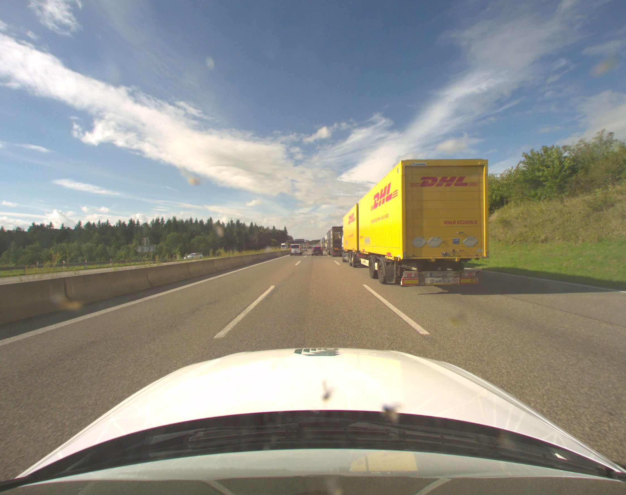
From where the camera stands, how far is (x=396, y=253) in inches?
331

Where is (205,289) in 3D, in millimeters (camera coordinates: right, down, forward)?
(-3826, 1491, 9745)

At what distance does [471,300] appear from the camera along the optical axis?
7605mm

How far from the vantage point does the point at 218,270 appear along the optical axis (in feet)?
59.6

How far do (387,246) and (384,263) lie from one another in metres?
1.27

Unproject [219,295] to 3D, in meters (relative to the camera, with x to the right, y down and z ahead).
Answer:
(-2.93, 1.48, 8.55)

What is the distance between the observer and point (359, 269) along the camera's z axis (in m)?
17.6

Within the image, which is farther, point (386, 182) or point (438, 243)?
point (386, 182)

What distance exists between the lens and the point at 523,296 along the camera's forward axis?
790 cm

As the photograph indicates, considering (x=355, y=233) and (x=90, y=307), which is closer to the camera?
(x=90, y=307)

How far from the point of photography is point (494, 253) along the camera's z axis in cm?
2154

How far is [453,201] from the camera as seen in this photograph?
802 centimetres

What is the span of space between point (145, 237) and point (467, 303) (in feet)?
157

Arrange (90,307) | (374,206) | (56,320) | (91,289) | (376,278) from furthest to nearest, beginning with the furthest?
(376,278) → (374,206) → (91,289) → (90,307) → (56,320)

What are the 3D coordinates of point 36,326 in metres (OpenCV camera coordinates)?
(-5.40, 1.53, 5.36)

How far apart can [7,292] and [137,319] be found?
9.79ft

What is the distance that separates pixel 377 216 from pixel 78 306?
1005 centimetres

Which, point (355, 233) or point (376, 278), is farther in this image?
point (355, 233)

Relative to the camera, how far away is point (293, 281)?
39.1 feet

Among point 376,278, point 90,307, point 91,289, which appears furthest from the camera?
point 376,278

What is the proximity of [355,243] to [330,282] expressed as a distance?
6262 millimetres

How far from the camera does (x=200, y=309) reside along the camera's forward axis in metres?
6.58

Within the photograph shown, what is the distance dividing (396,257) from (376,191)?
3.54 meters
